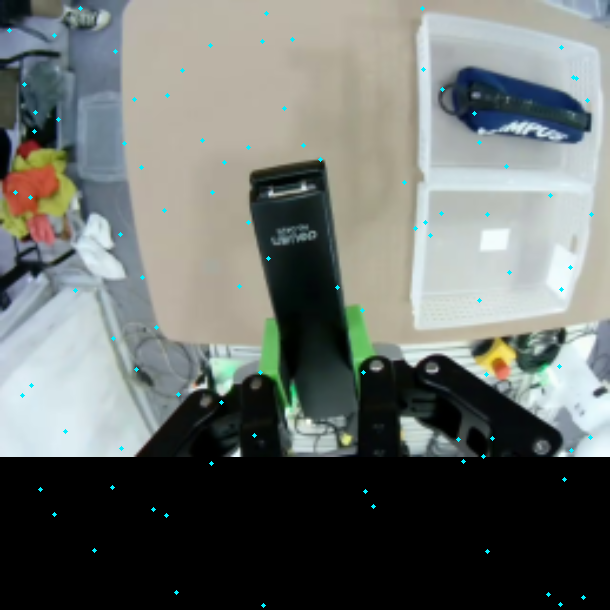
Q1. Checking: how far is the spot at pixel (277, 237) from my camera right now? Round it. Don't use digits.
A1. twelve centimetres

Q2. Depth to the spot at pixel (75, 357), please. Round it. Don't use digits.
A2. one hundred thirty-three centimetres

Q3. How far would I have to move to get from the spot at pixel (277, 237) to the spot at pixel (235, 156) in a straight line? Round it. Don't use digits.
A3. thirty-eight centimetres

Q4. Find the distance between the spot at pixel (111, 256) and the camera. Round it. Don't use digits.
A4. one hundred forty-nine centimetres

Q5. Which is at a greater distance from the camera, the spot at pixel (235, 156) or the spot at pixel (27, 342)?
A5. the spot at pixel (27, 342)

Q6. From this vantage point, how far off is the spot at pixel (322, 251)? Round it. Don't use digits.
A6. twelve centimetres

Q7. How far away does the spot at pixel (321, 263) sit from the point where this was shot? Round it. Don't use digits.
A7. twelve centimetres

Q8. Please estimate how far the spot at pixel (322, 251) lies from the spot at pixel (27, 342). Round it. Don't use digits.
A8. one hundred sixty-two centimetres

